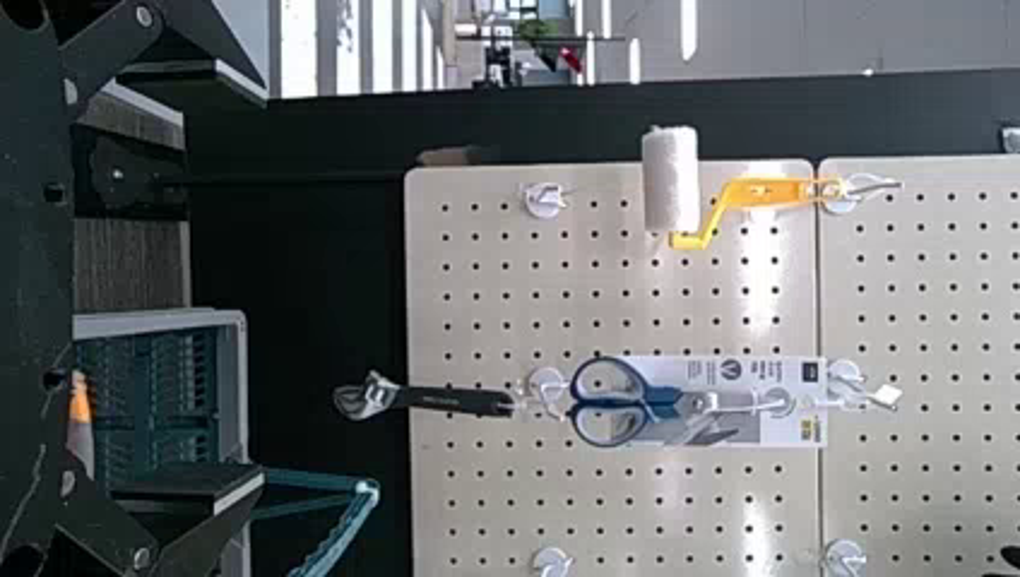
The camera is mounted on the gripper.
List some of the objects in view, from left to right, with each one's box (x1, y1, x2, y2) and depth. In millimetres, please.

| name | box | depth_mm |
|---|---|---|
| white pegboard | [407, 161, 820, 577] | 509 |
| white pegboard hook | [520, 368, 570, 421] | 501 |
| white pegboard hook | [522, 183, 568, 219] | 504 |
| blue-handled scissors | [568, 356, 739, 447] | 415 |
| yellow paint roller | [642, 127, 844, 250] | 399 |
| white pegboard | [820, 156, 1020, 577] | 500 |
| white pegboard hook | [825, 173, 907, 214] | 496 |
| white pegboard hook | [828, 358, 902, 411] | 497 |

